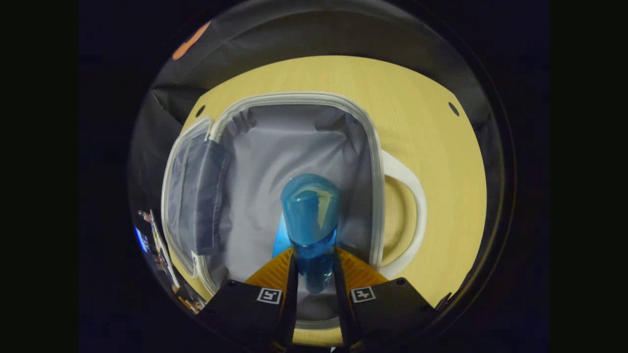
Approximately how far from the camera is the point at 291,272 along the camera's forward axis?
98mm

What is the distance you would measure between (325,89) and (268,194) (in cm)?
28.7

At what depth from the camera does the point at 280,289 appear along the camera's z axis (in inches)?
2.75

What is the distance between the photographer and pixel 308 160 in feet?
0.74

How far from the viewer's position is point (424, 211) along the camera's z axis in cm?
15.1

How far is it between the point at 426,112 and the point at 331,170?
0.27 metres

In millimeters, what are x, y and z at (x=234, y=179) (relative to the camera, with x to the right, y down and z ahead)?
(-132, -1, 230)

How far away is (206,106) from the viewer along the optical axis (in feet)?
1.23

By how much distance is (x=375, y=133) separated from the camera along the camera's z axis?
0.469ft

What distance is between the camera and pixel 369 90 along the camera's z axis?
0.28 m

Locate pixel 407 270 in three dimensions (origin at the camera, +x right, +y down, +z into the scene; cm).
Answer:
(14.8, 16.5, 17.4)

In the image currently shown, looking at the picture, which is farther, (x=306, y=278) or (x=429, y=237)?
(x=429, y=237)

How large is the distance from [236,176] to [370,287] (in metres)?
0.24

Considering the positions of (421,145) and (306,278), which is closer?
(306,278)

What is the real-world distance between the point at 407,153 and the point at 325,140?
145 mm

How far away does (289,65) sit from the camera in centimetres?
36.4

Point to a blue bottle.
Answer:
[310,215]
